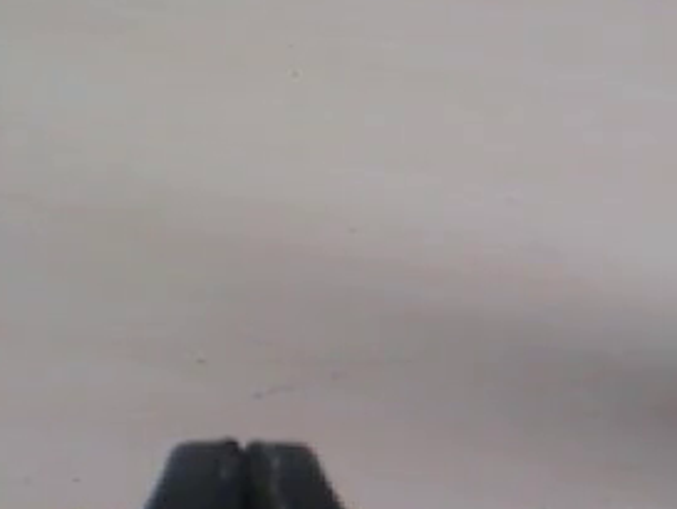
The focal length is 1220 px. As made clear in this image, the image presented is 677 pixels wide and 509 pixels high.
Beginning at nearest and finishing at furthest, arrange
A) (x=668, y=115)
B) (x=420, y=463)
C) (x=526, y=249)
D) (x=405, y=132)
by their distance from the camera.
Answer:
(x=420, y=463) → (x=526, y=249) → (x=405, y=132) → (x=668, y=115)

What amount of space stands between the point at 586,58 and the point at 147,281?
0.262m

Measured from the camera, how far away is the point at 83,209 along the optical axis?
1.410ft

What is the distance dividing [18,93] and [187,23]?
0.314 ft

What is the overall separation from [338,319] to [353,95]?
0.474ft

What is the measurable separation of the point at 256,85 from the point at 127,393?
18.8 cm

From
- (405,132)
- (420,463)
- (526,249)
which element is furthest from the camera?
(405,132)

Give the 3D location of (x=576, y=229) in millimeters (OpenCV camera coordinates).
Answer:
(88, -9, 462)

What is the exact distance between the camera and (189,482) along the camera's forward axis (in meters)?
0.105

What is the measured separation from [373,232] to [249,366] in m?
0.086

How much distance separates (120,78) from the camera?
503 millimetres

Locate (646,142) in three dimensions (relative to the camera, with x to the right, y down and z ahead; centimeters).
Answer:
(12.7, -4.7, 51.8)

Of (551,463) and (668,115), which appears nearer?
(551,463)

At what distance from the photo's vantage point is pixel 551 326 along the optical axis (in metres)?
0.417

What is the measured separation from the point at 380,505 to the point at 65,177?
17.9cm

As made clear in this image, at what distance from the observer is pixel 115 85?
497 millimetres

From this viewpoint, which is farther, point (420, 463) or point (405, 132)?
point (405, 132)

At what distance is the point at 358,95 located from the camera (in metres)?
0.518

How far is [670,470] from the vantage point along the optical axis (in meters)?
0.373

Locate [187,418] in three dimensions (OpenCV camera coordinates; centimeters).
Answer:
(-4.5, 4.8, 36.0)

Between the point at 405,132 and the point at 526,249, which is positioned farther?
the point at 405,132

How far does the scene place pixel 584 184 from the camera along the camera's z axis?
1.598 feet

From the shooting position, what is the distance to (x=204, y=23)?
1.799ft
